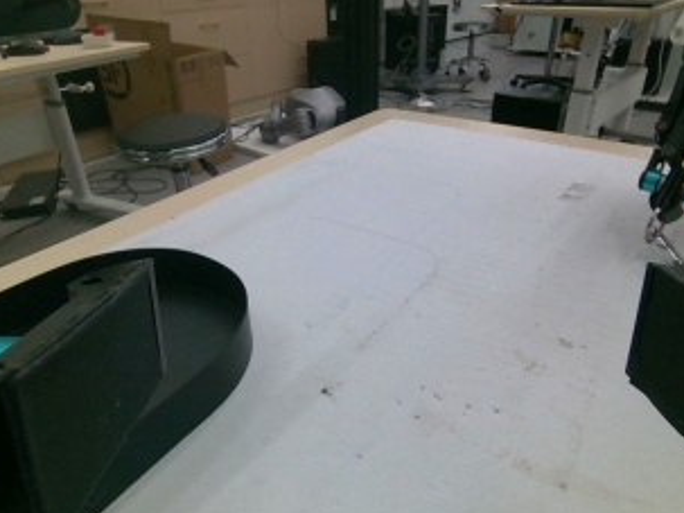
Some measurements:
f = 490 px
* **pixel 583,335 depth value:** 30 centimetres
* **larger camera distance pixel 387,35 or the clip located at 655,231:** pixel 387,35
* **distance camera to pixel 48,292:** 31 centimetres
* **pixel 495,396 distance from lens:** 26 centimetres
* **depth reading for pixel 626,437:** 23 centimetres
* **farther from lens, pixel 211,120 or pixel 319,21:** pixel 319,21
